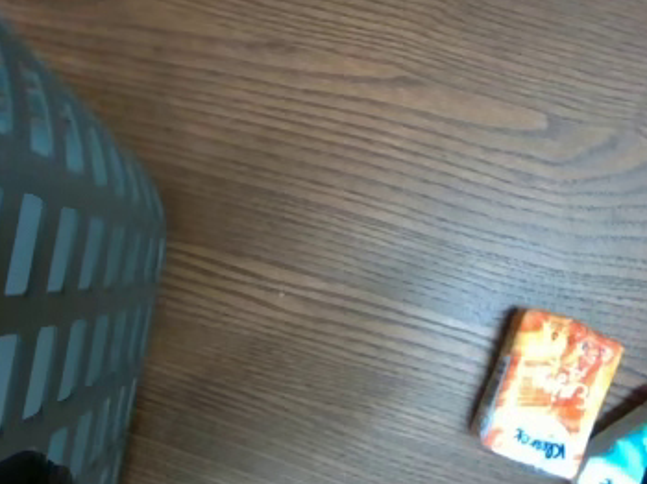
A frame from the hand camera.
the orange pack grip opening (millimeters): 55
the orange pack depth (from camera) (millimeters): 305
